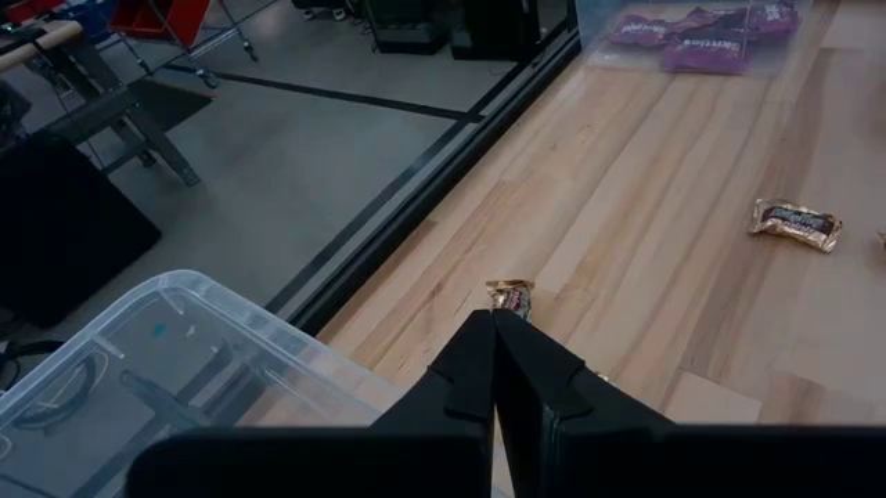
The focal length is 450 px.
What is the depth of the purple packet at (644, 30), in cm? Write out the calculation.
Physical size ~ 5.4 cm
Opposite edges: (616, 27), (667, 34)
Size in the image = sqrt((667 - 616)**2 + (34 - 27)**2) = 51 px
Distance = focal length * physical size / size in the image = 450 * 5.4 / 51 = 47.6 cm
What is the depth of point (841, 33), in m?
0.466
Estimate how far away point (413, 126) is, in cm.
224.2
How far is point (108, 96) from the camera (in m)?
2.037
